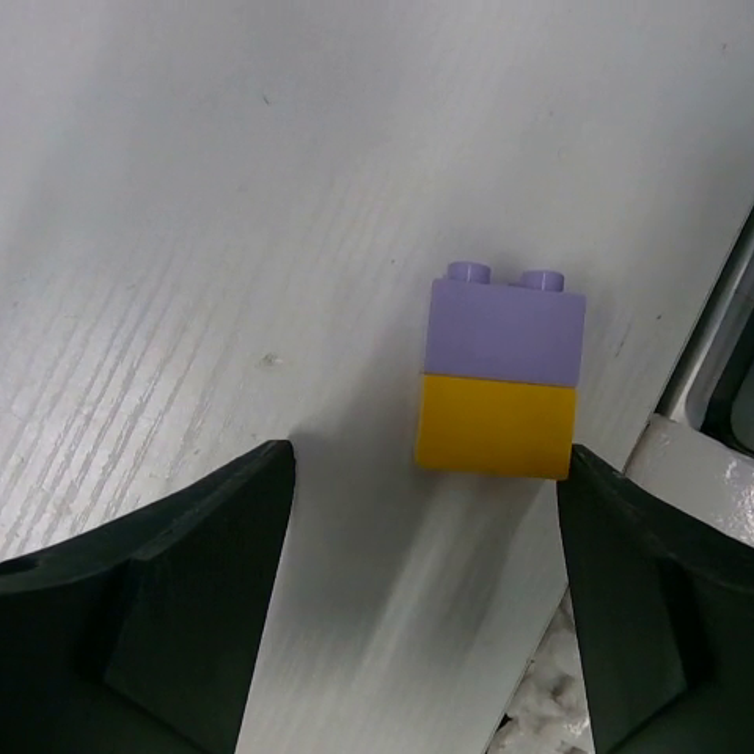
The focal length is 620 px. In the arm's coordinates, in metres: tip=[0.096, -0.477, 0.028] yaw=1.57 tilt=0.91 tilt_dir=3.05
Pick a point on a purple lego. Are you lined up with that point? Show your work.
Purple lego: at (509, 333)
Where the gripper would land if it went straight down: (420, 456)
Offset right in the picture: about 0.016 m
Offset up in the picture: about 0.027 m
Picture right, in the arm's axes = (cos(yaw), sin(yaw)) = (cos(1.57), sin(1.57)) = (0.001, 1.000)
Picture up, in the arm's axes = (-sin(yaw), cos(yaw)) = (-1.000, 0.001)
Move = offset right * picture right + offset up * picture up = 0.016 * (0.001, 1.000) + 0.027 * (-1.000, 0.001) = (-0.027, 0.016) m
New position = tip + move = (0.096, -0.477) + (-0.027, 0.016) = (0.069, -0.461) m
Length of the move = sqrt((-0.027)^2 + 0.016^2) = 0.031 m
Lined up (within 0.02 m)? 0.031 >= 0.02, so no
